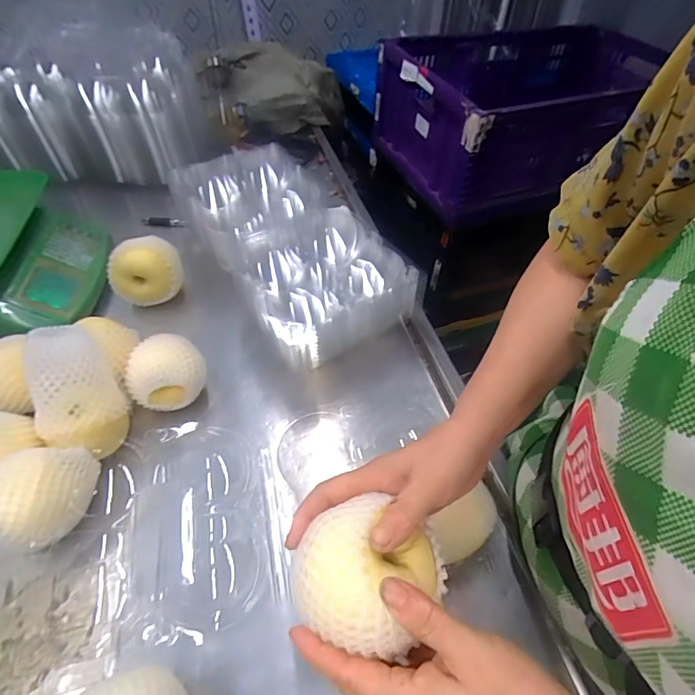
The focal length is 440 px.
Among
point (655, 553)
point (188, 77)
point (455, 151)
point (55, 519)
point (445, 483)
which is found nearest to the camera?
point (655, 553)

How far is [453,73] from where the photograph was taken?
97.1cm

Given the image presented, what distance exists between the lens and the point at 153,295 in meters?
0.63

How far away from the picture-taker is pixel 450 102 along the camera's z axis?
0.74 m

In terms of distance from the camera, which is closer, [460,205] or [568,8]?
[460,205]

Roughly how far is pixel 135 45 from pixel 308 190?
1.971 feet

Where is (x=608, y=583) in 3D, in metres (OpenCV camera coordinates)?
(0.151, 0.136, 0.252)

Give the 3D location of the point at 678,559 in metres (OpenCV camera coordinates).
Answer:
(0.149, 0.095, 0.197)

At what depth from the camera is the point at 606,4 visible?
3.555 feet

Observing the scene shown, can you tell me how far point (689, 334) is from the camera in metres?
0.19

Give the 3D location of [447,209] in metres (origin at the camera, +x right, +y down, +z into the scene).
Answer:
(0.189, -0.263, 0.831)

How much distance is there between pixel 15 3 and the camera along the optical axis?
0.91 metres

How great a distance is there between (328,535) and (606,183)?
11.20 inches

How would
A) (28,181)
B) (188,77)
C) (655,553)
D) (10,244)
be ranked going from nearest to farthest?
1. (655,553)
2. (10,244)
3. (28,181)
4. (188,77)

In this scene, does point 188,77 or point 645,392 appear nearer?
point 645,392

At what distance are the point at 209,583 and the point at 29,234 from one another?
0.54m

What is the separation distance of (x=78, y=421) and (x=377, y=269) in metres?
0.39

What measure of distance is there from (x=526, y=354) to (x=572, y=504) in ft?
0.36

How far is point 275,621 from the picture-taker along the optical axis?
1.337 feet

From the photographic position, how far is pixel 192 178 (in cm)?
66.8

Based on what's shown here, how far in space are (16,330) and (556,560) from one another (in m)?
0.66

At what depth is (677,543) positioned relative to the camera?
0.646 ft
